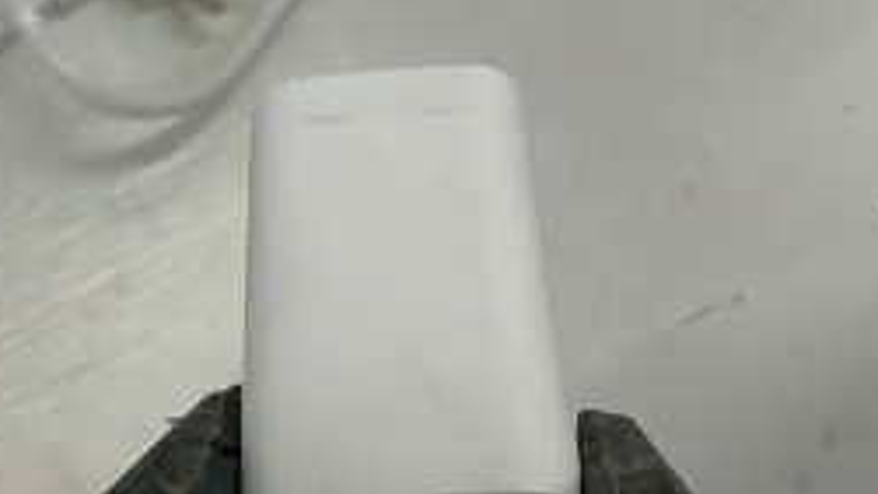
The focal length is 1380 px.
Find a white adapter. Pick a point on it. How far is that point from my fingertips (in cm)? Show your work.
Where the fingertips would meet: at (431, 441), depth ≈ 14.9 cm
White adapter: at (411, 439), depth ≈ 12.2 cm
Ahead = object depth - fingertip depth = 12.2 - 14.9 = -2.7 cm
Right of the fingertips ≈ -0.1 cm
Down from the fingertips ≈ -0.3 cm
Straight-line distance = √(ahead² + right² + down²) = √((-2.7)² + (-0.1)² + (-0.3)²) = 2.7 cm
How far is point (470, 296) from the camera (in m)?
0.13
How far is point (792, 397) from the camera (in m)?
0.40
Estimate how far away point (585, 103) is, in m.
0.39
